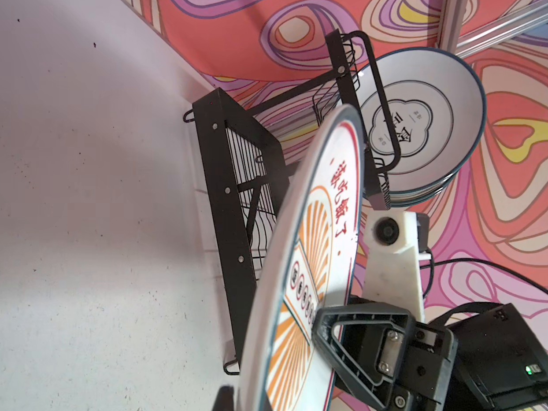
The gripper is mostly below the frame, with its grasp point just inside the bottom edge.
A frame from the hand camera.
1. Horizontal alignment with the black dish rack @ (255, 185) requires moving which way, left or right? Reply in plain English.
To center on the black dish rack @ (255, 185), the arm must translate right.
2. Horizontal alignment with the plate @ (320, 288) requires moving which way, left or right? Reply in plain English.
To center on the plate @ (320, 288), the arm must translate right.
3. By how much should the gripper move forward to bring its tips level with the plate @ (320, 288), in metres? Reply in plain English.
Ignoring sideways offset, the plate @ (320, 288) is ahead of the fingertips along the tool axis by 0.080 metres.
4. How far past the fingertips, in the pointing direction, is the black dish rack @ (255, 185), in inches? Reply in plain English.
Ignoring sideways offset, the black dish rack @ (255, 185) is ahead of the fingertips along the tool axis by 13.2 inches.
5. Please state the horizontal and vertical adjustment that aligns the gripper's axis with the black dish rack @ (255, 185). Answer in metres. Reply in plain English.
The in-plane displacement from the gripper axis to the black dish rack @ (255, 185) amounts to 0.024 metres right and 0.037 metres down.
